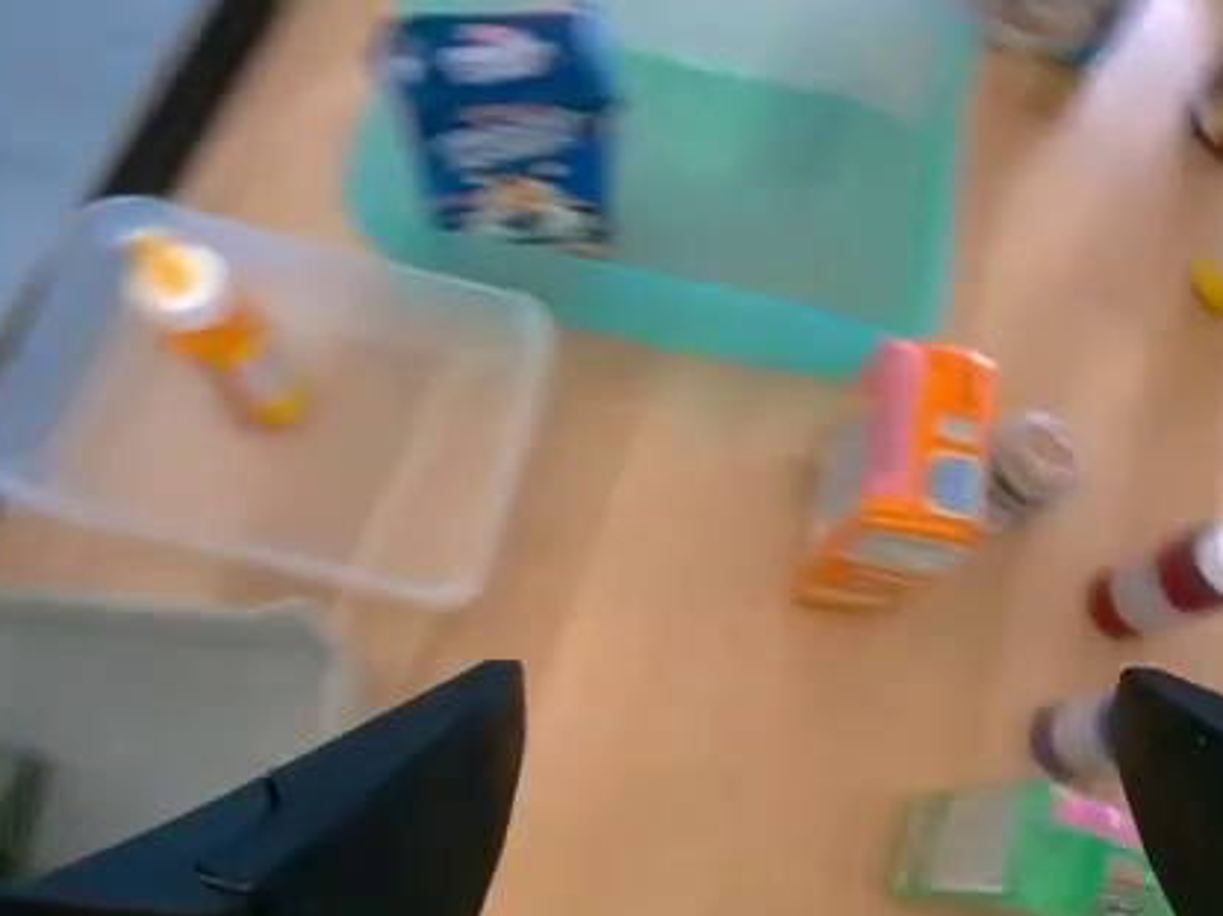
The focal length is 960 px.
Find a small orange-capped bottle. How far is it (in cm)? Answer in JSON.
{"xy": [184, 296], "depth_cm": 32.7}
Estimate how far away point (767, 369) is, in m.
0.457
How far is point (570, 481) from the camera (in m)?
0.428
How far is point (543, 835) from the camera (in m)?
0.385
